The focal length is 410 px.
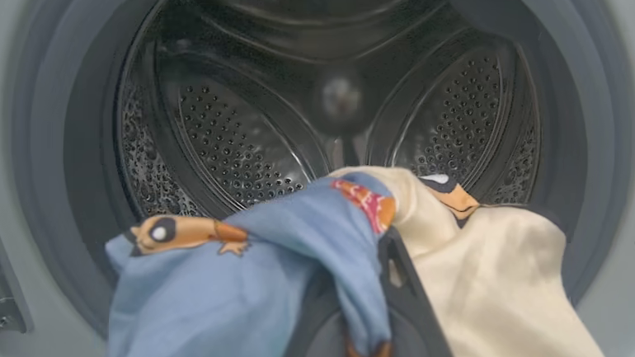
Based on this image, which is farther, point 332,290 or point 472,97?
point 472,97

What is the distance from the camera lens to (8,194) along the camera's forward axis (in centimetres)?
22.3

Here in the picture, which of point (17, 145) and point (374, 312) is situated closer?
point (374, 312)

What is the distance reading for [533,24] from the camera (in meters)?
0.179

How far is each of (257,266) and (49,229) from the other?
0.196 meters

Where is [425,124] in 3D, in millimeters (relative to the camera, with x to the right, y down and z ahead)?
(137, -67, 500)

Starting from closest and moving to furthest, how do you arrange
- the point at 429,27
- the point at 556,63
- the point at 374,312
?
the point at 374,312 → the point at 556,63 → the point at 429,27

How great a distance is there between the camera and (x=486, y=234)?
0.331 ft

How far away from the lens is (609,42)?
0.172 meters

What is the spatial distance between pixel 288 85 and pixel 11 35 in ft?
0.992

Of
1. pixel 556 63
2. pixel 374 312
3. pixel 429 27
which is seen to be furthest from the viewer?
pixel 429 27

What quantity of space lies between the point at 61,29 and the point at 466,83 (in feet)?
1.339

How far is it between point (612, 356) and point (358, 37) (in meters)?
0.352

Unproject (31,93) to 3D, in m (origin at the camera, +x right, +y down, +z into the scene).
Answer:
(-0.135, -0.040, 0.202)

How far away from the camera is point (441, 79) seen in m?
0.463

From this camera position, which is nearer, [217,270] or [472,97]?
[217,270]

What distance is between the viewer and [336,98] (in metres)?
0.474

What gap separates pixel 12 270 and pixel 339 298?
244 mm

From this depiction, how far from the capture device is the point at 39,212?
0.228m

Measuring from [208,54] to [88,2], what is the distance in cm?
29.0

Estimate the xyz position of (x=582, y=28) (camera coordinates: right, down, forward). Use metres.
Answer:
(0.121, -0.068, 0.170)

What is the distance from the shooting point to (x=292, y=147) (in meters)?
0.509

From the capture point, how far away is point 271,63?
0.457 metres
